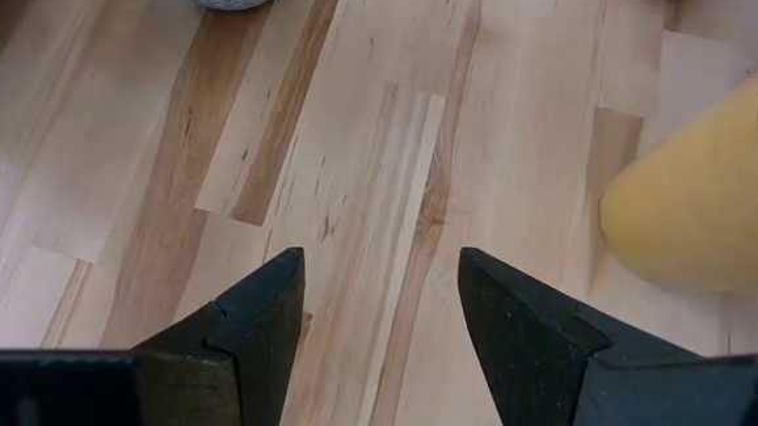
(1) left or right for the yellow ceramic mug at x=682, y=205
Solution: right
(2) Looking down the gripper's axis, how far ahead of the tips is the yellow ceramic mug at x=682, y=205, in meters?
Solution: 0.074
